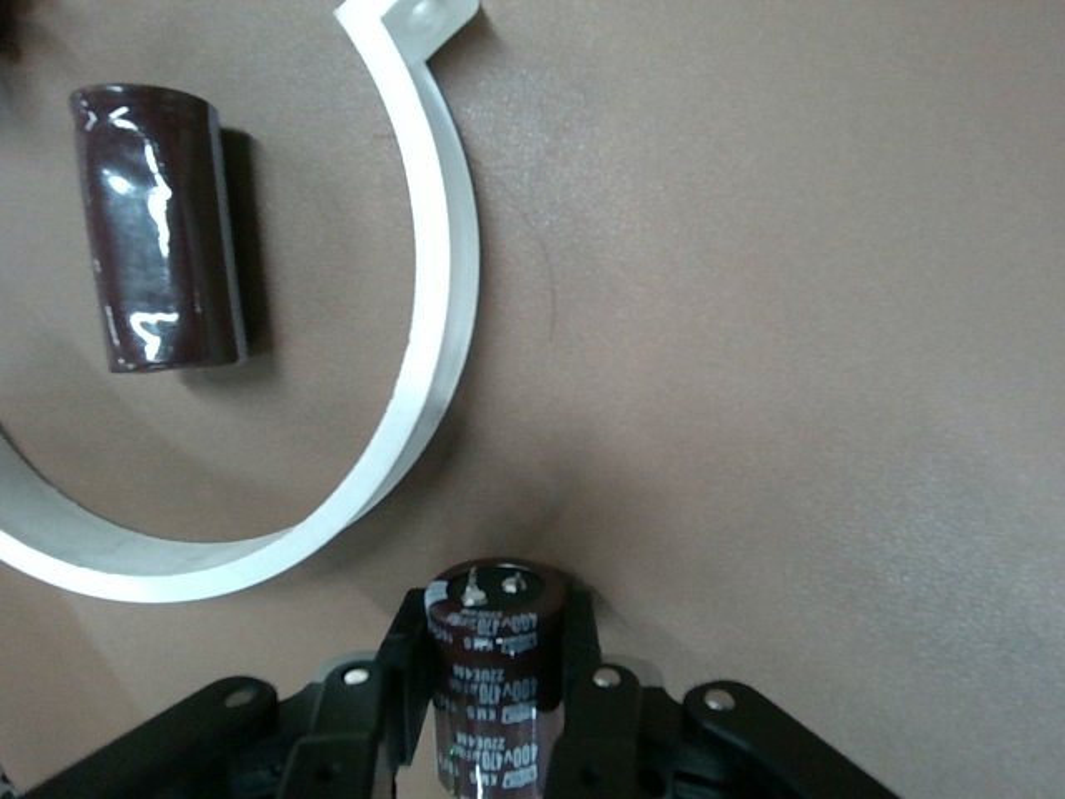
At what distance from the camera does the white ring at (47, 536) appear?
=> 16.4 cm
